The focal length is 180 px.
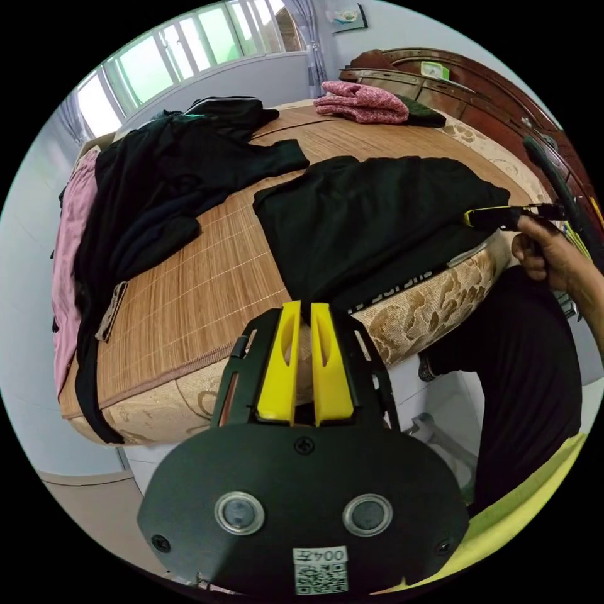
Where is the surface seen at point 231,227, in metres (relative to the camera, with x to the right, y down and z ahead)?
(-0.123, -0.137, 0.274)

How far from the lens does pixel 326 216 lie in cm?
22.4

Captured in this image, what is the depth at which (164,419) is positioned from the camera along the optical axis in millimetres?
183

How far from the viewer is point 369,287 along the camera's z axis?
188mm

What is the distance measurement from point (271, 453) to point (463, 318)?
34.1 centimetres

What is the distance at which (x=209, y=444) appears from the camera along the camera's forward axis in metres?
0.043

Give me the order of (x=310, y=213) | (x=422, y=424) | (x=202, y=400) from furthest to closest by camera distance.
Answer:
(x=422, y=424) > (x=310, y=213) > (x=202, y=400)

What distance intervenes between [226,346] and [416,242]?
0.874 ft

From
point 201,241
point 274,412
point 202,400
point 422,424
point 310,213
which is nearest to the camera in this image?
point 274,412

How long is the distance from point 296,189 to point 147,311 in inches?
12.76

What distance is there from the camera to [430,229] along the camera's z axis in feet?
0.631

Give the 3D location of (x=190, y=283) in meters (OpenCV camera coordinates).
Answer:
(-0.172, -0.036, 0.237)

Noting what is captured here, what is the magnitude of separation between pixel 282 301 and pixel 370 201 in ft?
0.634

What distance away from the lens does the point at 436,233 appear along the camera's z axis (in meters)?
0.191

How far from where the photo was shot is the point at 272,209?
0.245 meters

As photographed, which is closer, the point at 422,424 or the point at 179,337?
the point at 179,337

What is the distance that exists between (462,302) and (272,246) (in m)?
0.282

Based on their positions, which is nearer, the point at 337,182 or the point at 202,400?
the point at 202,400

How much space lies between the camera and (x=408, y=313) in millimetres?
184

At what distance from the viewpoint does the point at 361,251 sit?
7.79 inches

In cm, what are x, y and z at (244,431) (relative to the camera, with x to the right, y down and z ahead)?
(-1.9, 4.1, 4.8)

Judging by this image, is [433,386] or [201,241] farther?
[433,386]

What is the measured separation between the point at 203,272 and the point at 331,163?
0.299m
